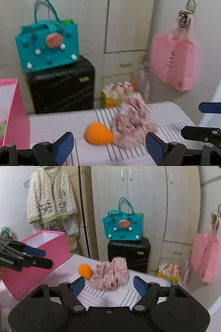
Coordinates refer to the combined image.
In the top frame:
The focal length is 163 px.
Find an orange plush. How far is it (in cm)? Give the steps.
Location: (98, 136)
Opposite edges: (83, 135), (111, 131)
Size in pixels = √((111 − 83)² + (135 − 131)²) = 28 px
Real size ≈ 4.9 cm
Depth = focal length × real size / size in pixels = 163 × 4.9 / 28 = 28.5 cm
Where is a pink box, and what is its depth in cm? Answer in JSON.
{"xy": [16, 115], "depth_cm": 20.9}
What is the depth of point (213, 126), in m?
0.850
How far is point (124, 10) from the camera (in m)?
0.917
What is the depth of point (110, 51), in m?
1.059
